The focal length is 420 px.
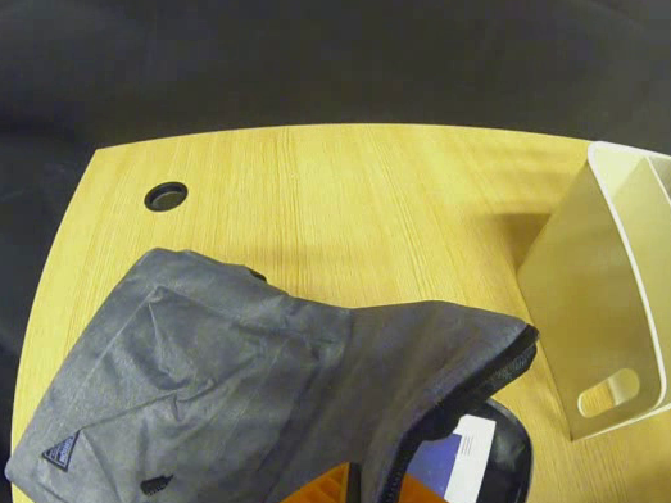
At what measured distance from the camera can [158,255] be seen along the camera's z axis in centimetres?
37.7

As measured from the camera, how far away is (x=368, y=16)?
0.42 metres

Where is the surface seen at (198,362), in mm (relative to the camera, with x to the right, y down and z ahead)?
(-112, 98, 306)

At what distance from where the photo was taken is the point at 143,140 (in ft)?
1.77

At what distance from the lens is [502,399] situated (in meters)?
0.33

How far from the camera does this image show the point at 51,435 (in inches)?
9.54

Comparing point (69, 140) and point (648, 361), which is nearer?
point (648, 361)

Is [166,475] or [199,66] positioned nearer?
[166,475]

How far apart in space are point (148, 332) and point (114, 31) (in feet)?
1.34

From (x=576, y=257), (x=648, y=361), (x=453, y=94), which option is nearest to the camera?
(x=648, y=361)

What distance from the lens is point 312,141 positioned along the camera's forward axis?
567mm

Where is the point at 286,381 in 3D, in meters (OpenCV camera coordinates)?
(-0.039, 0.114, 0.301)

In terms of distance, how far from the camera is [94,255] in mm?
421

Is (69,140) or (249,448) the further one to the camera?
(69,140)

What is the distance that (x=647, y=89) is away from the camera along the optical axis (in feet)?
1.65

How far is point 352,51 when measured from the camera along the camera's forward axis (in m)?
0.47

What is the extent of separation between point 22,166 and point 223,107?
36.0 centimetres

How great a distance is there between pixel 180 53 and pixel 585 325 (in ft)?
1.85

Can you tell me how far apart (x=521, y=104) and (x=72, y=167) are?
2.352 feet

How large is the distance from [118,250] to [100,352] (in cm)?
16.4

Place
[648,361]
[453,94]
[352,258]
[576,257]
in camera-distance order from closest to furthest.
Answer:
[648,361] < [576,257] < [352,258] < [453,94]

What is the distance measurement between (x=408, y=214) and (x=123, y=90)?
42.4cm

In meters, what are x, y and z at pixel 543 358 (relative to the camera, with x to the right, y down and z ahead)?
(0.211, 0.118, 0.364)
